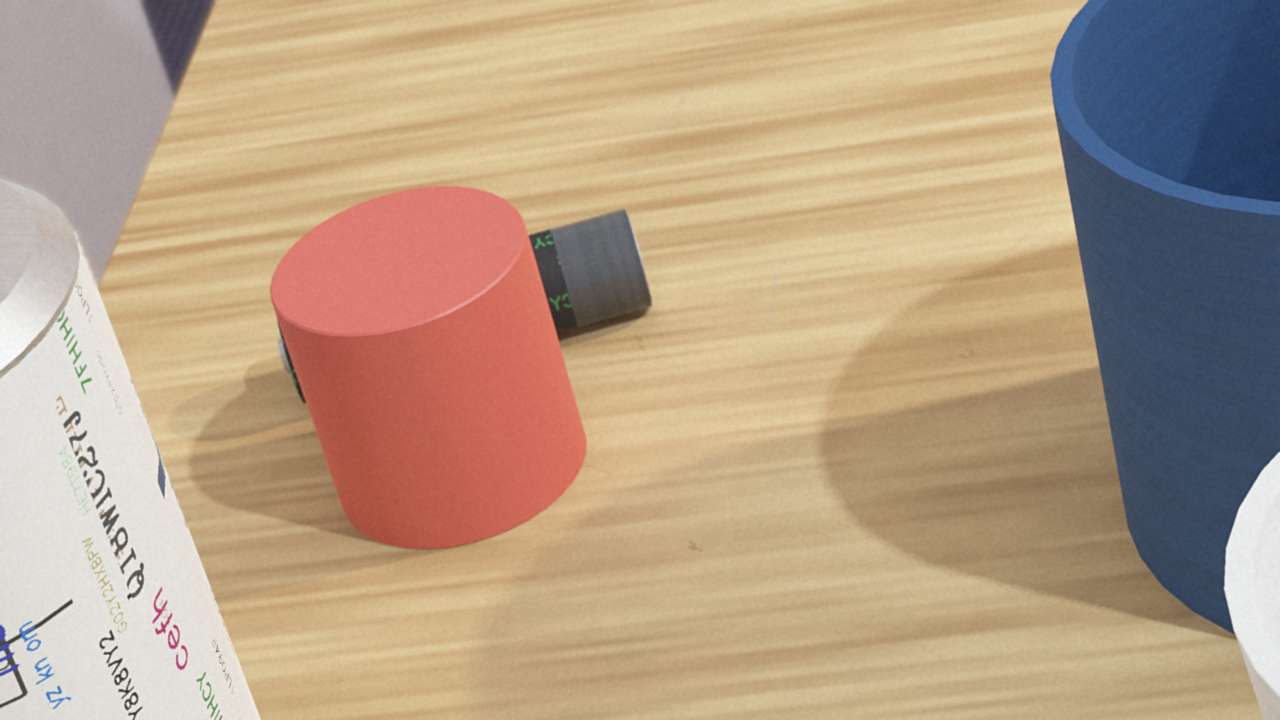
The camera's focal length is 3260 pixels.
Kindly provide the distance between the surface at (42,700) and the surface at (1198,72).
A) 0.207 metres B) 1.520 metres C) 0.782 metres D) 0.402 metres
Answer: A
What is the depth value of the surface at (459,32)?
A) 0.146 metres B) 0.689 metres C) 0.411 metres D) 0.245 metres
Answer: B
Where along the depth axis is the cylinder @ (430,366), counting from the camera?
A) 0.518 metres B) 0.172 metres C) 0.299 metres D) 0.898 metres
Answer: A
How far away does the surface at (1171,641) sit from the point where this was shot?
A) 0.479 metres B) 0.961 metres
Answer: A
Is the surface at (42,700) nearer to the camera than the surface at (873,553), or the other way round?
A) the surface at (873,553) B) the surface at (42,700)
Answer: B
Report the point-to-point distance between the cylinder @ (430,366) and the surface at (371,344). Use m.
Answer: 0.010 metres
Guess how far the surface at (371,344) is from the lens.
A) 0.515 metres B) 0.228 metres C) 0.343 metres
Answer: A
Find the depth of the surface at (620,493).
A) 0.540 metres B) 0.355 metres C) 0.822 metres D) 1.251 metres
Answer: A
